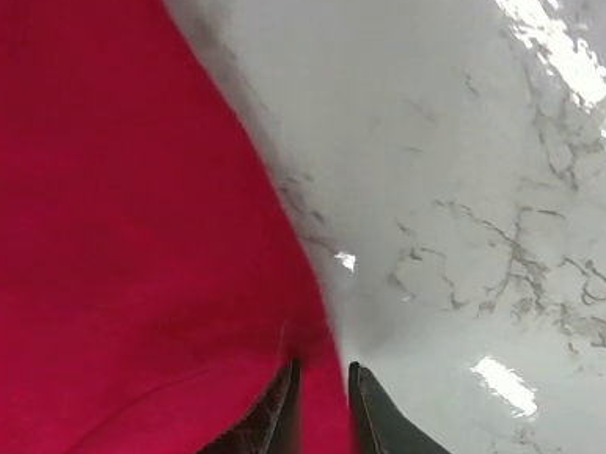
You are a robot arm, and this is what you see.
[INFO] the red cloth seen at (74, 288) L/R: left
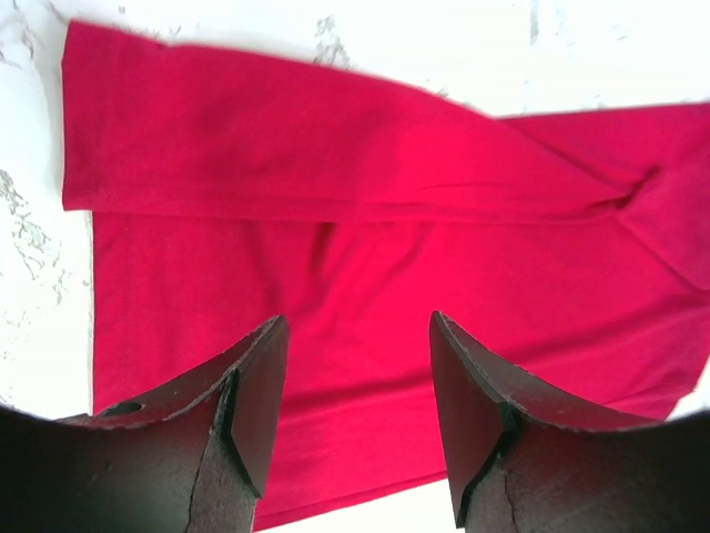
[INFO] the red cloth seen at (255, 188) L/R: left
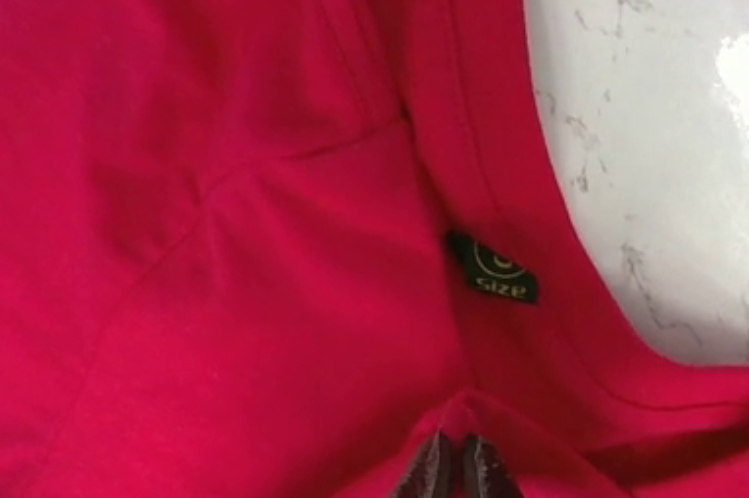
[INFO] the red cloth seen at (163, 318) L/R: left
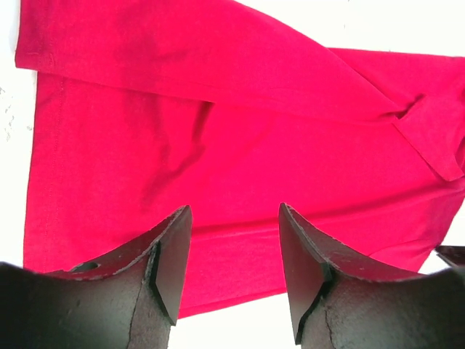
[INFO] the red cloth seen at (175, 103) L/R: left
